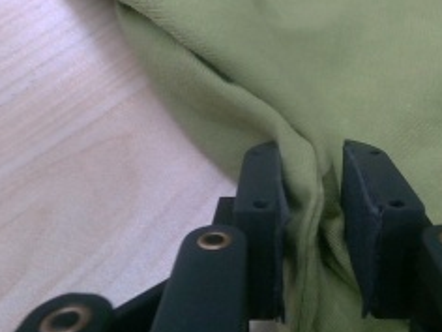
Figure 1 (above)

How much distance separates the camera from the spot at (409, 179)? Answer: 0.101 m
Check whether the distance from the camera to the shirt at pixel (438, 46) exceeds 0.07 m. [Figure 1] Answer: yes
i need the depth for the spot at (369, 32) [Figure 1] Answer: 0.134 m
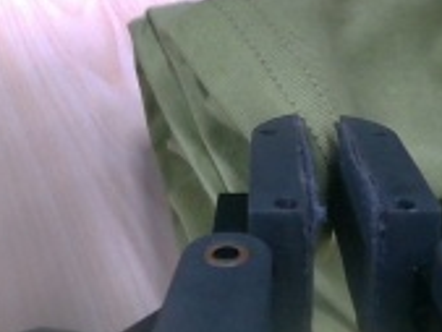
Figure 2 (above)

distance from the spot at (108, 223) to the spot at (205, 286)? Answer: 0.128 m
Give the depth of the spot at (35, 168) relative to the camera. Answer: 0.210 m
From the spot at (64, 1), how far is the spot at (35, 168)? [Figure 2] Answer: 0.109 m
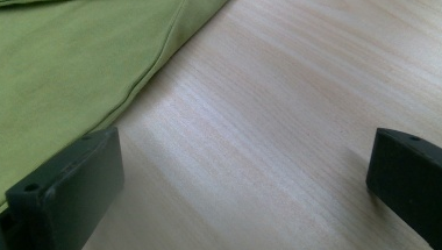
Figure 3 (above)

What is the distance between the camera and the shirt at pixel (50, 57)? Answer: 0.122 m
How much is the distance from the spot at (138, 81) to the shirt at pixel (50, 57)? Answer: 0.048 m
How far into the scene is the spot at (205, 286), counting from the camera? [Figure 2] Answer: 0.065 m
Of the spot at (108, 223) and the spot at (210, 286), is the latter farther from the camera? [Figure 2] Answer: no
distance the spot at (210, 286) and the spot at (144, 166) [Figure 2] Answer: 0.140 m
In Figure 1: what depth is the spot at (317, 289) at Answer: 0.087 m
